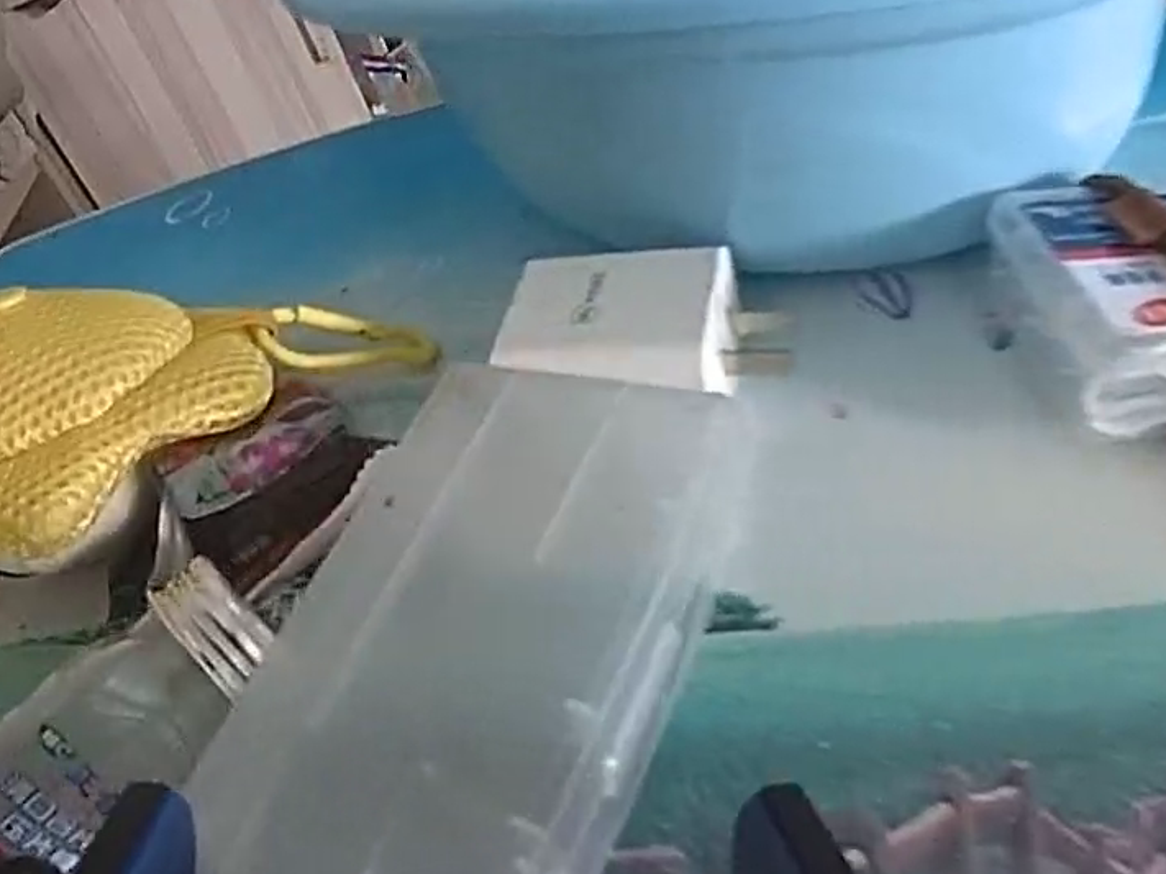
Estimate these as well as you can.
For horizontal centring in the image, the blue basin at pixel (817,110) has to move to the left.
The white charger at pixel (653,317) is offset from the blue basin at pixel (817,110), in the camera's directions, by 2.7 centimetres to the left, 3.4 centimetres down and 2.8 centimetres forward.
